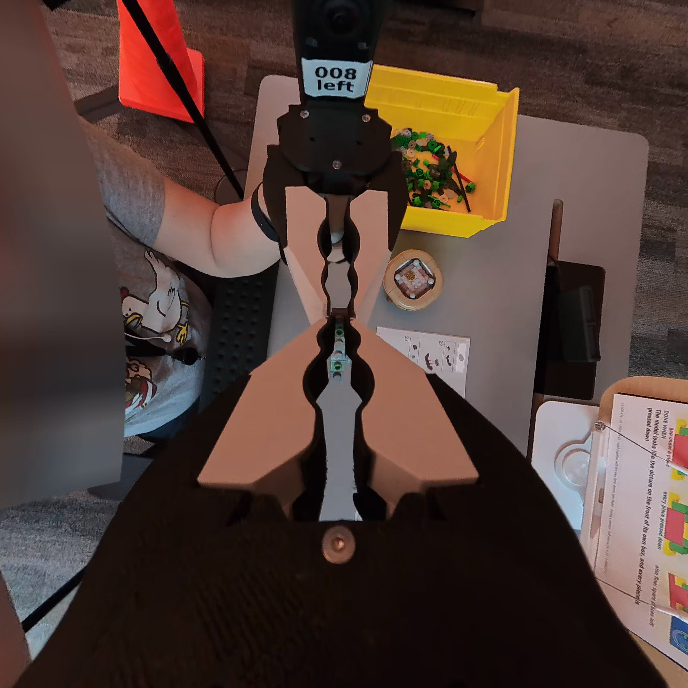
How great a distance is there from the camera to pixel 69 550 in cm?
115.6

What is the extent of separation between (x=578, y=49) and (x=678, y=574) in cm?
201.6

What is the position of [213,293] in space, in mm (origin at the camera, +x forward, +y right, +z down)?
(636, -287, -111)

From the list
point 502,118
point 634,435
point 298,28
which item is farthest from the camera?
point 502,118

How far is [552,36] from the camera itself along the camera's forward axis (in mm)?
1318

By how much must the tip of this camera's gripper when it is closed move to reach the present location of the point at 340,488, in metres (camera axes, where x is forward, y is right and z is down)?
(0.365, -0.004, 0.272)

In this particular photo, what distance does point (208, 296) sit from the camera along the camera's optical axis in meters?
0.634

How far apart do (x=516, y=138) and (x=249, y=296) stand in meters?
0.586

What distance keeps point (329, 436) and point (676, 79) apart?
2.239 meters

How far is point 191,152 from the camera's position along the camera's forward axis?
1250 millimetres

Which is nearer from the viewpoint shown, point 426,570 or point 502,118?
point 426,570

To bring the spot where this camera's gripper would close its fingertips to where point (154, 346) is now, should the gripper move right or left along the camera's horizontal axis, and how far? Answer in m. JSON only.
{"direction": "left", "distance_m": 0.290}

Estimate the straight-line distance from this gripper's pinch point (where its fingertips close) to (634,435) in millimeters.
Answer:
453

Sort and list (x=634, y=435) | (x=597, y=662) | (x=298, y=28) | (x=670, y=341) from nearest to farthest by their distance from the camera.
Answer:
(x=597, y=662), (x=298, y=28), (x=634, y=435), (x=670, y=341)

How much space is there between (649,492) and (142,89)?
180.4 cm

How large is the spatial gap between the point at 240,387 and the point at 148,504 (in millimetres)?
37

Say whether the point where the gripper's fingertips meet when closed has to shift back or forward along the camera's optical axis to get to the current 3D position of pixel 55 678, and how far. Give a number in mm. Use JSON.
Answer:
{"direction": "back", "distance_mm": 113}

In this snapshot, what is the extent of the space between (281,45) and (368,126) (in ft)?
5.329

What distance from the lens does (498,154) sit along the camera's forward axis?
470mm

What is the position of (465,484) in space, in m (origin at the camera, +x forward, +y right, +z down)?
(0.064, 0.027, 0.031)

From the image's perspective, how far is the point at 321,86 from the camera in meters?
0.177

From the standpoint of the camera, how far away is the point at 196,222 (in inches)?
15.69

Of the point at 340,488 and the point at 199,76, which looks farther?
the point at 199,76

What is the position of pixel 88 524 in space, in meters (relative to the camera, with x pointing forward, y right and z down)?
(1.165, -1.030, 0.728)

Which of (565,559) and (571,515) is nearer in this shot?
(565,559)

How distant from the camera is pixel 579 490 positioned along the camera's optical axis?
525 millimetres

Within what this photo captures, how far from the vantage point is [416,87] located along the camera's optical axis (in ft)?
1.521
